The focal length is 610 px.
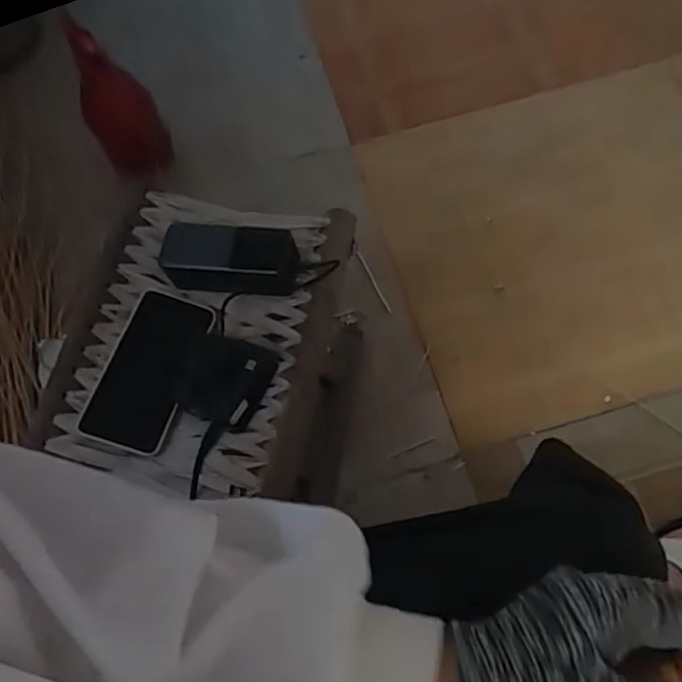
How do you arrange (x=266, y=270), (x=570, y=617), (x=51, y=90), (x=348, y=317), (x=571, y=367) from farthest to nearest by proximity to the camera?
(x=51, y=90), (x=348, y=317), (x=571, y=367), (x=266, y=270), (x=570, y=617)

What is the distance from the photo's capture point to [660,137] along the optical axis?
1.114 m

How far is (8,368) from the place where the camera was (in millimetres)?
919

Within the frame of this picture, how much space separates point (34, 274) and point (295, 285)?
2.075 ft

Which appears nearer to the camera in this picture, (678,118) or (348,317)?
(348,317)

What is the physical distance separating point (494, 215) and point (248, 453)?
718 mm

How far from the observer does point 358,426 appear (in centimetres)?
84.8

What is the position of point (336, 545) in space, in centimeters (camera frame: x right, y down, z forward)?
(-0.2, 10.5, 31.2)

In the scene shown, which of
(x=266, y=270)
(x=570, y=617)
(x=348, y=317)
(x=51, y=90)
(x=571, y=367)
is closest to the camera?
(x=570, y=617)

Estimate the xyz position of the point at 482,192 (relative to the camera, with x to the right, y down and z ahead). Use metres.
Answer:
(0.249, -0.261, 1.057)

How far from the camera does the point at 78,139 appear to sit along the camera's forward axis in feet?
3.554

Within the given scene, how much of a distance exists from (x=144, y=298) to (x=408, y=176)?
0.543 metres

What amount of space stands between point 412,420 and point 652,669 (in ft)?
1.935

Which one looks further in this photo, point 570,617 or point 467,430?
point 467,430

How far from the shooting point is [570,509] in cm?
38.7

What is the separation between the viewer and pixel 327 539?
317 millimetres

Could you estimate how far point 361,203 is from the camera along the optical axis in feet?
3.233

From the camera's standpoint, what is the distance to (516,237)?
3.654ft

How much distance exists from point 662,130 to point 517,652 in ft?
3.691

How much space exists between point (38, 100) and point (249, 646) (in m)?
1.091

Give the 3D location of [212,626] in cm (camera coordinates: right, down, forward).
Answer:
(-6.0, 13.5, 29.0)

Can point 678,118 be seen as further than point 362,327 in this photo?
Yes

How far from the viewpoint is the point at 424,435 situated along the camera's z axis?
0.863 meters
